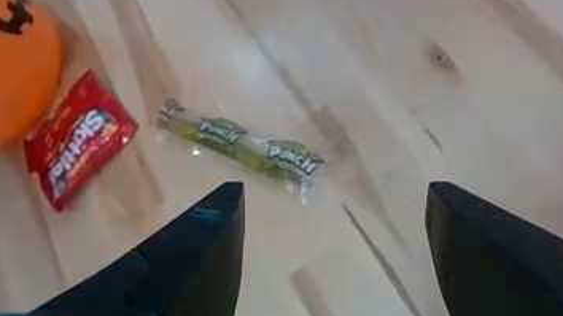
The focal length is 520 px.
Gripper pointing at the green stick candy with under 40 millimetres of offset from its axis?
nope
How far does the TCP still need to travel forward to reach the level of the green stick candy in mm?
173 millimetres
